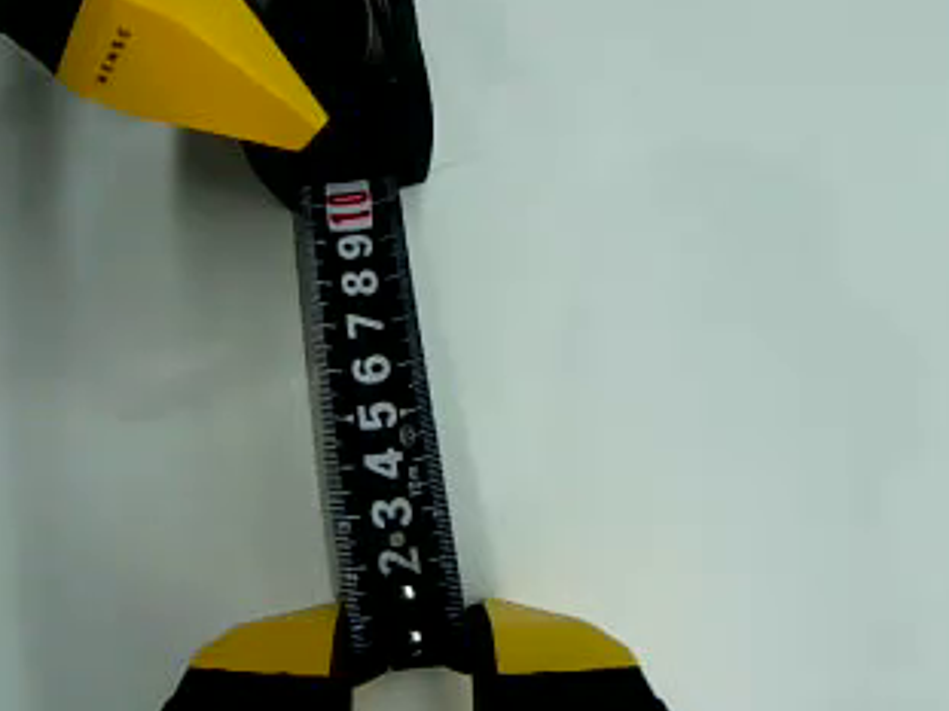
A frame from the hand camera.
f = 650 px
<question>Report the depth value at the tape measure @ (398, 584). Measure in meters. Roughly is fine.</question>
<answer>0.11</answer>
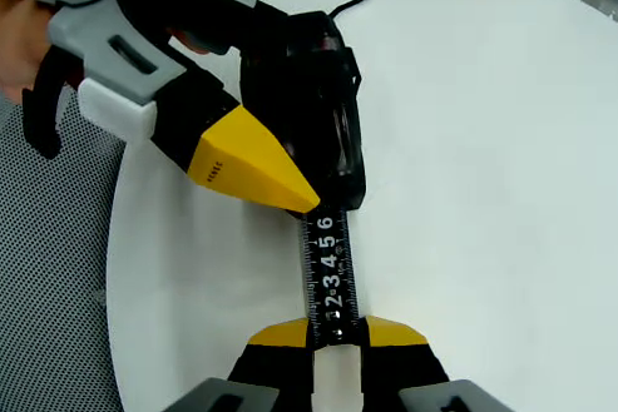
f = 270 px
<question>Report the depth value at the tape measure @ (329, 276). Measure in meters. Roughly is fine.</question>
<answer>0.12</answer>
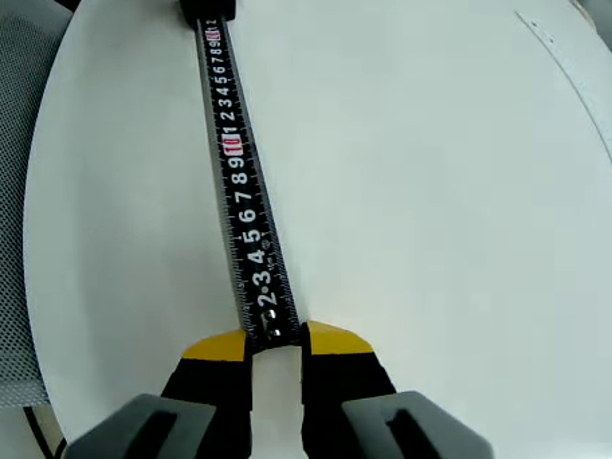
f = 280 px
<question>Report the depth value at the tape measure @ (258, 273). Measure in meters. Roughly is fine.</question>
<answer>0.12</answer>
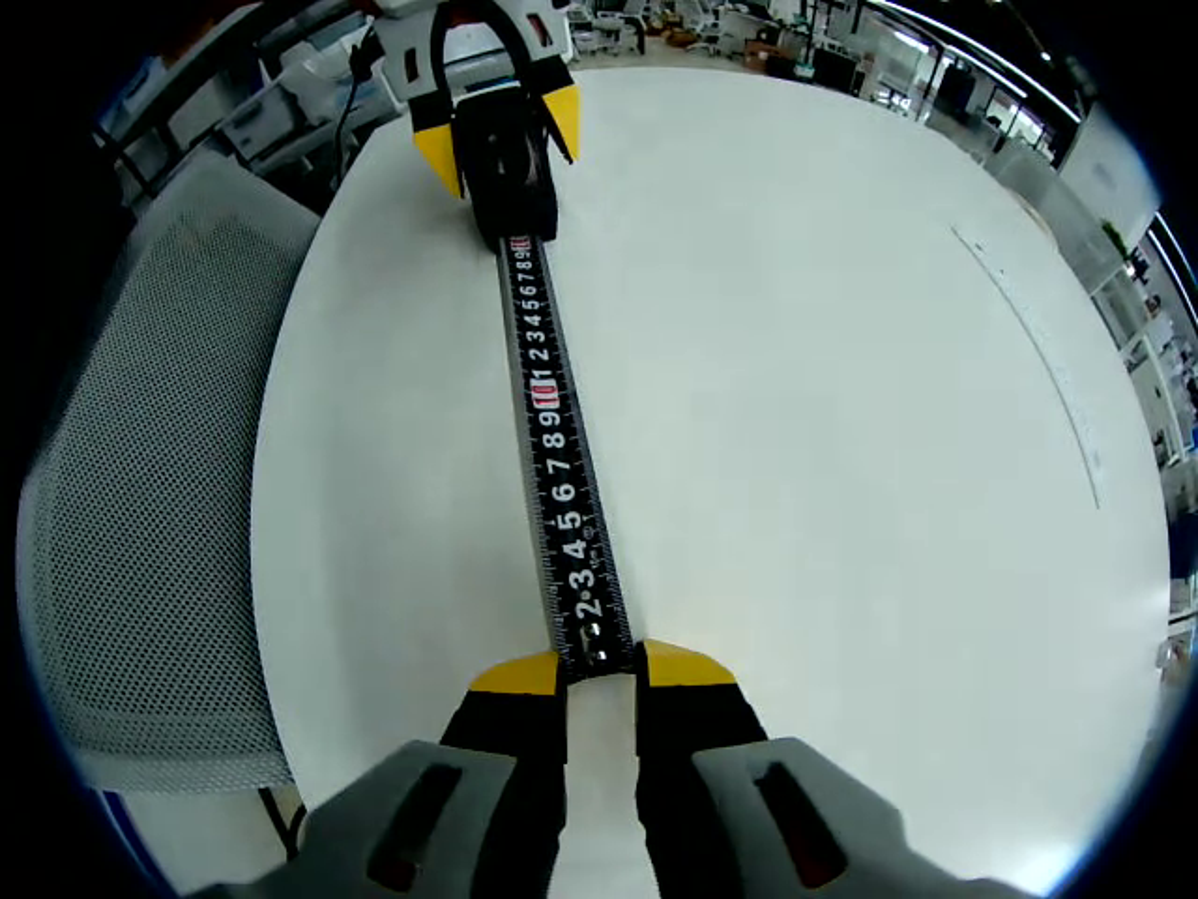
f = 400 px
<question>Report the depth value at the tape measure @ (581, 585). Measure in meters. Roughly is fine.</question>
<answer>0.12</answer>
